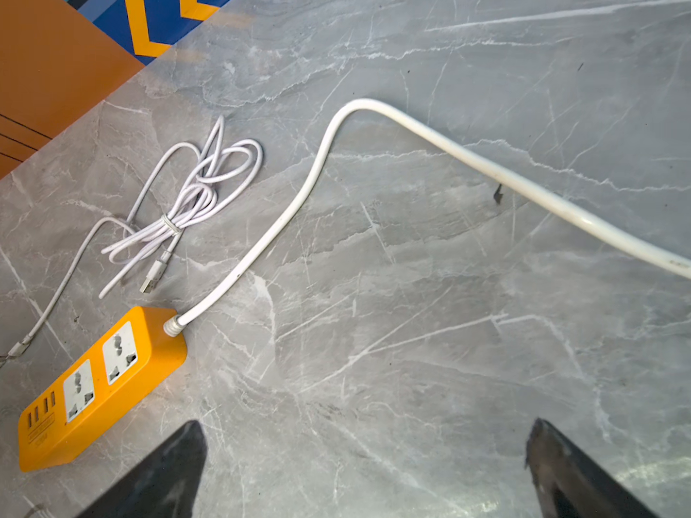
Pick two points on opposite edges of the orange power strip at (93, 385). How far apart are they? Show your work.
Physical span ≈ 5.9 cm
Endpoints: (73, 364), (122, 416)
Span in pixels = √((122 − 73)² + (416 − 364)²) = 71 px
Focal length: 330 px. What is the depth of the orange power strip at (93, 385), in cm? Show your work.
Depth = focal length × physical span ÷ span in pixels = 330 × 5.9 ÷ 71 = 27.4 cm
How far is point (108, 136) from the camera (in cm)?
41.5
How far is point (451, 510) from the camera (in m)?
0.17
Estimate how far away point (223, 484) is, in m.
0.23
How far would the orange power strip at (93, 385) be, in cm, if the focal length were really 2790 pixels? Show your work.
Depth = focal length × physical span ÷ span in pixels = 2790 × 5.9 ÷ 71 = 231.8 cm
